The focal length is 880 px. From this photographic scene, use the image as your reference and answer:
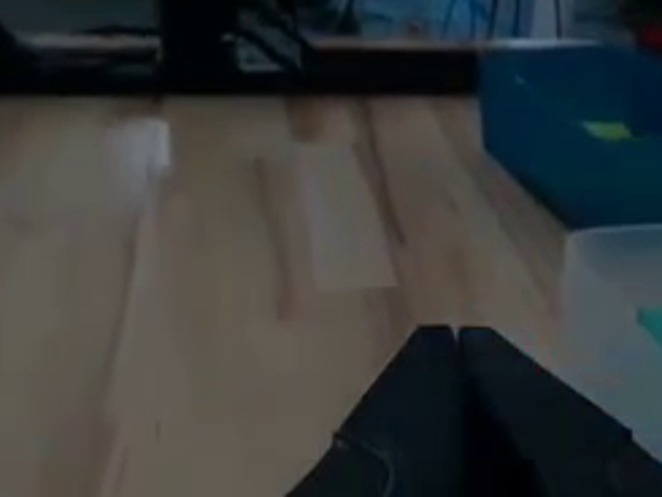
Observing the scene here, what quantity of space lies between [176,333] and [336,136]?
26.5cm

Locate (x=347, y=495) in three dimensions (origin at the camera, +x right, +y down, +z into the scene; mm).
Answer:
(1, 18, 64)

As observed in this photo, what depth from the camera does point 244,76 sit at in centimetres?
69.7

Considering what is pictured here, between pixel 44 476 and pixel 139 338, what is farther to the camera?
pixel 139 338

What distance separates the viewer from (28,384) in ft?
1.200

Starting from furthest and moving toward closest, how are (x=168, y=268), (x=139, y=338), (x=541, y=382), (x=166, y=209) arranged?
(x=166, y=209)
(x=168, y=268)
(x=139, y=338)
(x=541, y=382)

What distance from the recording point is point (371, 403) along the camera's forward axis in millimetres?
81

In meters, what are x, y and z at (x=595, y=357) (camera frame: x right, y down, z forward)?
(0.103, 0.042, 0.336)

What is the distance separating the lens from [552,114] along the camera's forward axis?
0.505 m

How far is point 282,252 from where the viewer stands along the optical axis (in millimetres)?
472

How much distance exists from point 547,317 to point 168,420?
186mm

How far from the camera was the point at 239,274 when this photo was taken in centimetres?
45.1

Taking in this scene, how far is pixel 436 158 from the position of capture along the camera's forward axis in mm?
596

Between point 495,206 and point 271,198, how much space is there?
13.7 centimetres

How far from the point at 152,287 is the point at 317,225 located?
109 mm

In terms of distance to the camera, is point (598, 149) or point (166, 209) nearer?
point (598, 149)

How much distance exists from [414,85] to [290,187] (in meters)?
0.220

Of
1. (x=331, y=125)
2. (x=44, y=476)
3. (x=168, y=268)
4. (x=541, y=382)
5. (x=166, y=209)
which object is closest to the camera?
(x=541, y=382)

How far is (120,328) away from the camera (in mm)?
405

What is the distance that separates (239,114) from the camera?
2.166 feet

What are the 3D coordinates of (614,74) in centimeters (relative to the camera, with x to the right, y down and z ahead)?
(20.7, -12.7, 62.4)

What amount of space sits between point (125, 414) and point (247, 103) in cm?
38.0
